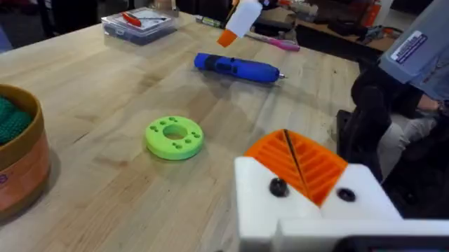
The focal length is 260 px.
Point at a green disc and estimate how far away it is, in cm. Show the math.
Pixel: (173, 133)
Endpoints: (146, 138), (203, 138)
Span in pixels = 203 - 146 = 57 px
Real span: about 8.6 cm
Depth = focal length * real span / span in pixels = 260 * 8.6 / 57 = 39.2 cm
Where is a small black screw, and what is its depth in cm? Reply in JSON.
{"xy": [278, 185], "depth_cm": 10.8}
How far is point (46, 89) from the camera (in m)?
0.464
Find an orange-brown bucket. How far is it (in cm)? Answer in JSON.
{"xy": [24, 153], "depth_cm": 24.5}
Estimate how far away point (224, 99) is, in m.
0.541
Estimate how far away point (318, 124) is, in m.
0.527
